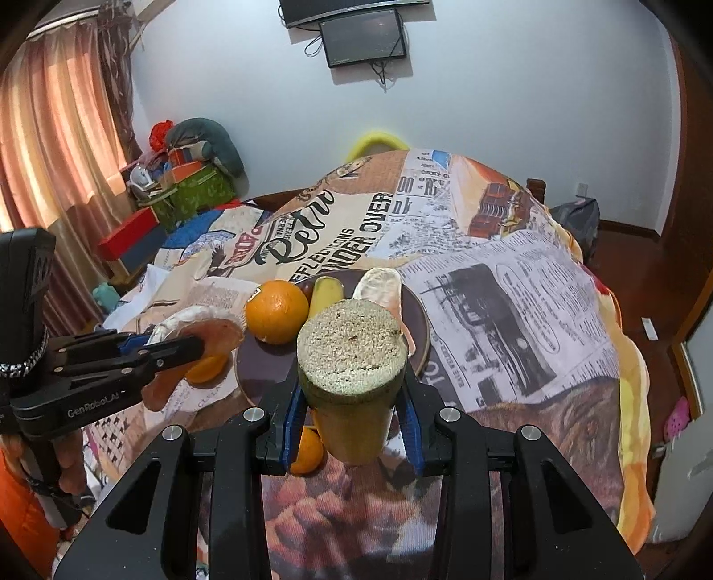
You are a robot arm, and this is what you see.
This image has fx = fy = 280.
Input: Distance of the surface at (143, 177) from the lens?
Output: 1366 millimetres
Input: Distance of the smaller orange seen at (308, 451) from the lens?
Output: 170 millimetres
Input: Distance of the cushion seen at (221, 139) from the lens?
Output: 1360 millimetres
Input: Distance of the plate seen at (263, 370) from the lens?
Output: 259 millimetres
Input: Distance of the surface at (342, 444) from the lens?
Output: 113 millimetres
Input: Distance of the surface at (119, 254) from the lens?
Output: 813 millimetres
